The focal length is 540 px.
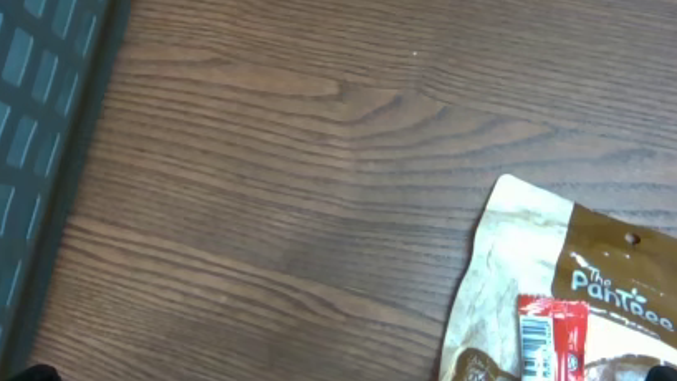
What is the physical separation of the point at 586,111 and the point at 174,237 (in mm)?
258

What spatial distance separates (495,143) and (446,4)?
0.096 m

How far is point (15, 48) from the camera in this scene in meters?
0.259

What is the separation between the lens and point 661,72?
0.311 metres

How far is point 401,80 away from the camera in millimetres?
333

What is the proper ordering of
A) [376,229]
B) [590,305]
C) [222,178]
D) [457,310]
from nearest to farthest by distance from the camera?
[590,305], [457,310], [376,229], [222,178]

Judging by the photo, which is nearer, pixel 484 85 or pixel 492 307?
pixel 492 307

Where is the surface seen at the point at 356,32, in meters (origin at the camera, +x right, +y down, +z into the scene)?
(0.012, -0.100, 0.345)

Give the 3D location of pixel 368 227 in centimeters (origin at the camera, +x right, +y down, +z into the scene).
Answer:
(1.8, 2.2, 31.6)

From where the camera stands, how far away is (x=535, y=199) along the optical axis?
0.303 metres

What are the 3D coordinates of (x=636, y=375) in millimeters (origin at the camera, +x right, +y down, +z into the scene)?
(145, 90, 254)

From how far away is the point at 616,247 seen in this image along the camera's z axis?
281 mm

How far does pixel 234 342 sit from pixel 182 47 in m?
0.195

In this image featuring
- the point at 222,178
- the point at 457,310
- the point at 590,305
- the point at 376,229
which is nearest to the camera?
the point at 590,305

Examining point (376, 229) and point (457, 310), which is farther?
point (376, 229)

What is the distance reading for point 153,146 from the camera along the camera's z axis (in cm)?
34.8

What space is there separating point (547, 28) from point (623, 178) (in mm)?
101

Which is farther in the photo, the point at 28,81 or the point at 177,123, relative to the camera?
the point at 177,123

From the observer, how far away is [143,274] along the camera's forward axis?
33.0cm

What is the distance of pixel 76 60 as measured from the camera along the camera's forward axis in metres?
0.311

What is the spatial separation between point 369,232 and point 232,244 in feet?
0.274

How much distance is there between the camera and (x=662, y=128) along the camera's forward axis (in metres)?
0.304

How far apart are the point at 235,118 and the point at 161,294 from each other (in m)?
0.118
